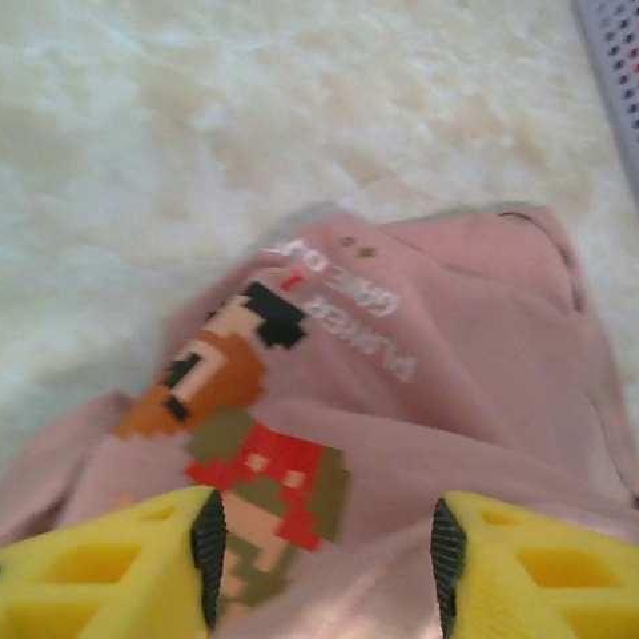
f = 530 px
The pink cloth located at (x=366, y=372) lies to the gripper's right.
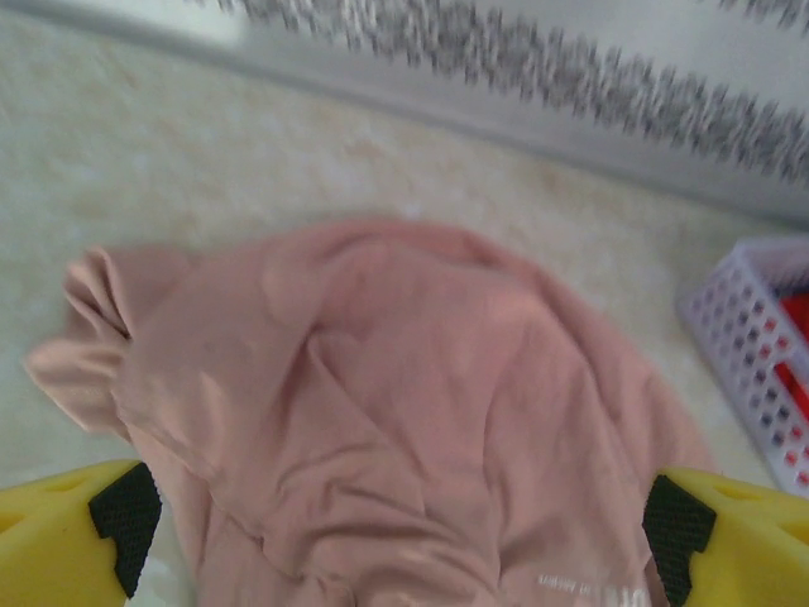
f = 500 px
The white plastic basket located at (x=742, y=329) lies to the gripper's right.
